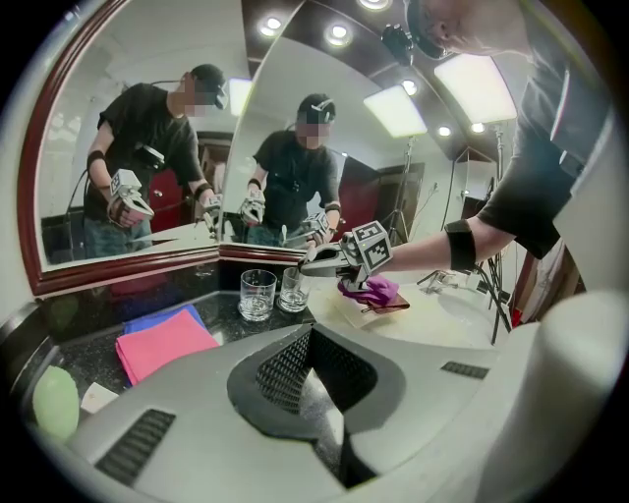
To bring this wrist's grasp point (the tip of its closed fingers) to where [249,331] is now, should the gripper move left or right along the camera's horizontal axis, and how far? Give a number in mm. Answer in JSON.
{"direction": "left", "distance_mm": 128}

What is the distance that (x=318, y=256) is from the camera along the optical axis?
35.4 cm

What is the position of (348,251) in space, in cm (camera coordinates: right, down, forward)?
(8.4, 0.3, 30.8)

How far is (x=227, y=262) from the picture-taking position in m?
0.342

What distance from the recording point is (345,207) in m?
1.904

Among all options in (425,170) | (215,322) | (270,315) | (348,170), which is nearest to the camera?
(215,322)

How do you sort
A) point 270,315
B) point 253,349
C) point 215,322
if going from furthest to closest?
point 270,315 → point 215,322 → point 253,349

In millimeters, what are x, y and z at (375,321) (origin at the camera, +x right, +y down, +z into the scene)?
(188, 204, 370)

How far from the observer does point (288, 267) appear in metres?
0.408

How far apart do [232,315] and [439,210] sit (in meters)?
1.837

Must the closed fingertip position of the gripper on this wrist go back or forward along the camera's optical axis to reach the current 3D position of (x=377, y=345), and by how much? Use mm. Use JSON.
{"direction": "back", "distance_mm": 44}

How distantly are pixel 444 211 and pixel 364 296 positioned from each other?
1.535 m

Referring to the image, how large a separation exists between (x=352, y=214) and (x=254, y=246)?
6.032ft

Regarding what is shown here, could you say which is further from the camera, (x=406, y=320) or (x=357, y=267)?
(x=406, y=320)

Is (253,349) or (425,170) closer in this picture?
(253,349)

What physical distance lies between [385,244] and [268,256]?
0.923 ft

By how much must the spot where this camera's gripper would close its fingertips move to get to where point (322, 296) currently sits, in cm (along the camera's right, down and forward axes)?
(3.5, 9.4, 34.1)

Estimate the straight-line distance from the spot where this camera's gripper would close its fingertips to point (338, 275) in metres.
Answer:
0.209

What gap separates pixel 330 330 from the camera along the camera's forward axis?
0.091m

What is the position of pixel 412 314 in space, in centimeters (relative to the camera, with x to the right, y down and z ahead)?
(35.7, 22.7, 42.5)

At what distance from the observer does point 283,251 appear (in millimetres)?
395

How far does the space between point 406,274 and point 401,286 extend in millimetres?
66

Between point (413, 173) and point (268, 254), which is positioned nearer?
point (268, 254)

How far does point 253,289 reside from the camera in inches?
10.75

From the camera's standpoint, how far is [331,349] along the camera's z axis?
7.8cm

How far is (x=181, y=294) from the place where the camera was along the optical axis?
10.19 inches
